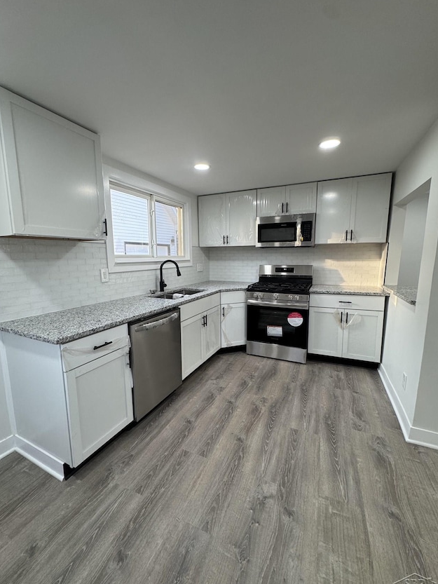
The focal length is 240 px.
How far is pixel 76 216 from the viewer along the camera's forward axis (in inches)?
69.5

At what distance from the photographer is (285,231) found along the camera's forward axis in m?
3.33

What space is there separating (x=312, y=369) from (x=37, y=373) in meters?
2.74

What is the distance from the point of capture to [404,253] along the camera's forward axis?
2.71 m

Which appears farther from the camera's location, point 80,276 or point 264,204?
point 264,204

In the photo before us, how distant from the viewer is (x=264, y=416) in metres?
2.10

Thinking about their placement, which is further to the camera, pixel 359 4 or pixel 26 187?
pixel 26 187

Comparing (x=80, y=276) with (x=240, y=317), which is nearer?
(x=80, y=276)

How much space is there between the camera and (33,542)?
118 centimetres

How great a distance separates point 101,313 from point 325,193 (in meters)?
2.98

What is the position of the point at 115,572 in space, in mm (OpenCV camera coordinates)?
(-452, 1228, 1067)

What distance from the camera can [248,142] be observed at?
81.0 inches

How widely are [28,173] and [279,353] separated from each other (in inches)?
120

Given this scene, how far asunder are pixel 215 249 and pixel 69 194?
8.77 ft

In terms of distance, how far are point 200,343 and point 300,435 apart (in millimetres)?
1390

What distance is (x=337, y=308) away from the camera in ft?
9.85

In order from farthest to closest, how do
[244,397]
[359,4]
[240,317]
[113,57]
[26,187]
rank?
[240,317]
[244,397]
[26,187]
[113,57]
[359,4]

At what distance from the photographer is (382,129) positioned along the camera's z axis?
1.85m

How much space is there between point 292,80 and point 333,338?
2.68m

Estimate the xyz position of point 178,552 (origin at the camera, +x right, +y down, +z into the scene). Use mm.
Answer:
(-191, 1217, 1138)

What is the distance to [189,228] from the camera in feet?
11.9

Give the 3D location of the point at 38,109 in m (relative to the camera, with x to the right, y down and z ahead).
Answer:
(-1.14, -1.15, 1.51)

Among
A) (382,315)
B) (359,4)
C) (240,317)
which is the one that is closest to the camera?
(359,4)
